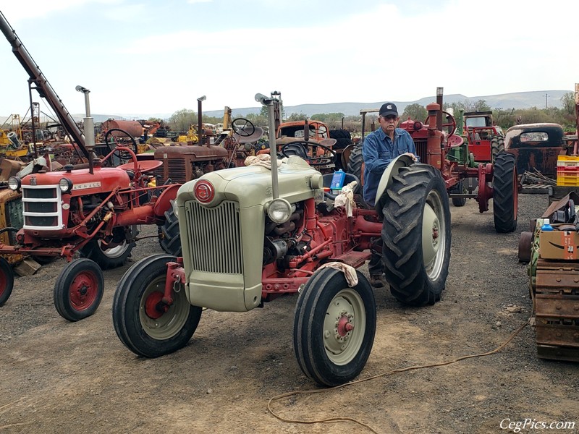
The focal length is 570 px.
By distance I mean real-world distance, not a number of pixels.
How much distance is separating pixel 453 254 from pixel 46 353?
16.8 feet

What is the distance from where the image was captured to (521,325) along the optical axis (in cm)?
471

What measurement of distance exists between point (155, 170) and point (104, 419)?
592cm

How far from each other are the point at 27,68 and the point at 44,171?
2493mm

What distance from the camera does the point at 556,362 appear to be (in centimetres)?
394

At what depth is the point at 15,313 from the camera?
602cm

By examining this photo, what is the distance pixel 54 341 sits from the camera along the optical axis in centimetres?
507

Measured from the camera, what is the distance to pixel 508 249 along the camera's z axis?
305 inches

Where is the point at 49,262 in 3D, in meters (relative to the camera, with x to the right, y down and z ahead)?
(-3.51, 0.66, 8.35)

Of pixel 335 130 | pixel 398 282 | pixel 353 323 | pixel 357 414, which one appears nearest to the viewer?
pixel 357 414

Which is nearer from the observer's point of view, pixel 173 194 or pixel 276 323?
pixel 276 323

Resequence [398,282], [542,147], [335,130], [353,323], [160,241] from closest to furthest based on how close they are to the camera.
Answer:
[353,323] < [398,282] < [160,241] < [542,147] < [335,130]

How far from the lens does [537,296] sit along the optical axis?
155 inches

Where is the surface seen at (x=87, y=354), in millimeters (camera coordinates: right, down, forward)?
(-1633, 1117, 4617)

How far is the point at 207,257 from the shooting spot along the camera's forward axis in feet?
13.0

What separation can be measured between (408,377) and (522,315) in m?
1.69

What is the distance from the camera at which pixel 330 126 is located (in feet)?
151

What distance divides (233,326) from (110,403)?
1.61 m

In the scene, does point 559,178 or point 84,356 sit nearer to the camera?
point 84,356

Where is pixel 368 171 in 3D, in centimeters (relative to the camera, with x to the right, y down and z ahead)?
(76, -43, 548)

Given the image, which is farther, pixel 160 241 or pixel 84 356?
pixel 160 241

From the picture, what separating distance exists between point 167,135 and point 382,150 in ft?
75.5

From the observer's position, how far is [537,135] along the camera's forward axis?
12734mm
